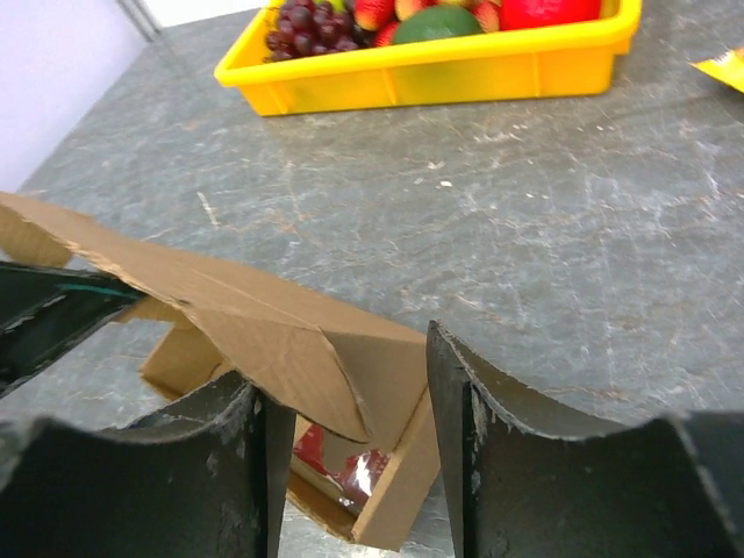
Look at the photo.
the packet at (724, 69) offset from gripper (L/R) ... 23.7 centimetres right.
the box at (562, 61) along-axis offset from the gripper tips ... 24.6 centimetres.
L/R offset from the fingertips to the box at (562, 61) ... 14.4 centimetres right.
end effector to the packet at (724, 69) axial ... 21.0 centimetres.
